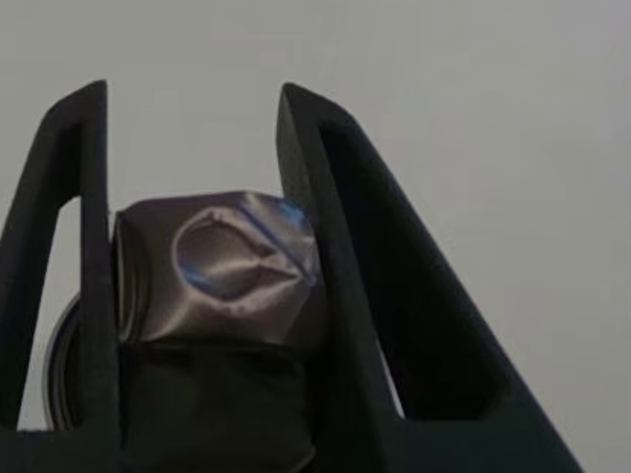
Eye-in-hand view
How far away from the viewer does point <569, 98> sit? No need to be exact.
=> Maybe 8 inches.
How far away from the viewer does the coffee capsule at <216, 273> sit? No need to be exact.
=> Maybe 4 inches.
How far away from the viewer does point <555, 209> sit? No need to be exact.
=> Maybe 7 inches.
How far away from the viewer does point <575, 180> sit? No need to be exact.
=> Maybe 7 inches.
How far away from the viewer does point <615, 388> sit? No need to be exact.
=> Maybe 6 inches.
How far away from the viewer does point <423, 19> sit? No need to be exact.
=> Maybe 8 inches.
